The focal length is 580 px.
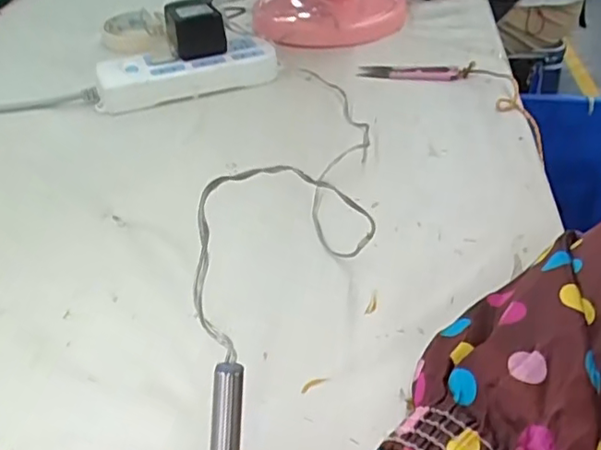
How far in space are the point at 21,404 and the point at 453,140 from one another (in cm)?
37.2

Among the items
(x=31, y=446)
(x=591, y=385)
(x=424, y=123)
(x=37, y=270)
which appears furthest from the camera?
(x=424, y=123)

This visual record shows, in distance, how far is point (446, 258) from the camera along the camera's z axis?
38.5 cm

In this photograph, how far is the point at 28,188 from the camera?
48.1cm

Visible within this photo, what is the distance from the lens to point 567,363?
0.23m

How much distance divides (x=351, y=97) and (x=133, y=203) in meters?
0.24

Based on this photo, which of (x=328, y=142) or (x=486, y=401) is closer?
(x=486, y=401)

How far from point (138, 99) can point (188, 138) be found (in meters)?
0.07

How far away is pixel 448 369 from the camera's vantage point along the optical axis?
256 millimetres

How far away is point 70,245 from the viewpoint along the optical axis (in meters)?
0.42

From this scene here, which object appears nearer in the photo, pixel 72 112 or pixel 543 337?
pixel 543 337

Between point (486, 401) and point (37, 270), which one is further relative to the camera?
point (37, 270)

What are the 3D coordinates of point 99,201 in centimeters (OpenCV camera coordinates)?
(-15.7, -1.8, 45.5)

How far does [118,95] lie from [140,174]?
0.12 m

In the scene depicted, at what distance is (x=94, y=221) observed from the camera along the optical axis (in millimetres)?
435

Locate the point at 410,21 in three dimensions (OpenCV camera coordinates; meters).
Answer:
(0.141, -0.261, 0.747)

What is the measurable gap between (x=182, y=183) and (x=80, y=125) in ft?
0.50

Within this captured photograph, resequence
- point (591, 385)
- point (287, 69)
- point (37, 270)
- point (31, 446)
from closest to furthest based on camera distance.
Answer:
point (591, 385)
point (31, 446)
point (37, 270)
point (287, 69)

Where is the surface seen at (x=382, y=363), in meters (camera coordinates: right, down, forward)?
(0.045, 0.076, 0.318)

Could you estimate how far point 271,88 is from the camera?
624 mm

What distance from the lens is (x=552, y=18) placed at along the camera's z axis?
4.264 feet

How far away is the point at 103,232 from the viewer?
16.69 inches

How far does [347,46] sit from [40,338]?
48.4cm
